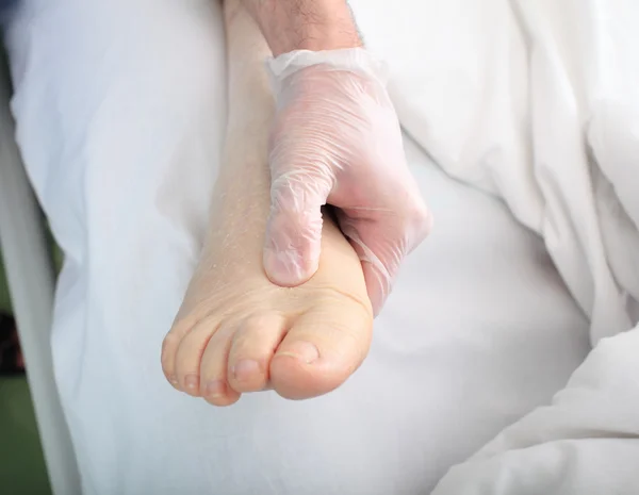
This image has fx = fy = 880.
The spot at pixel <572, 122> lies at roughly 65.4 cm from the camera.
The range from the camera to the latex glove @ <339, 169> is 56.9 cm.
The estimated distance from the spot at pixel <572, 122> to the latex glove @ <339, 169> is 20.0 cm.
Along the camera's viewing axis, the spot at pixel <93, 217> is 64.1 cm out.
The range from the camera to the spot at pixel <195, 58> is 70.8 cm.
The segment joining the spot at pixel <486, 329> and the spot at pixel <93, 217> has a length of 29.6 cm.
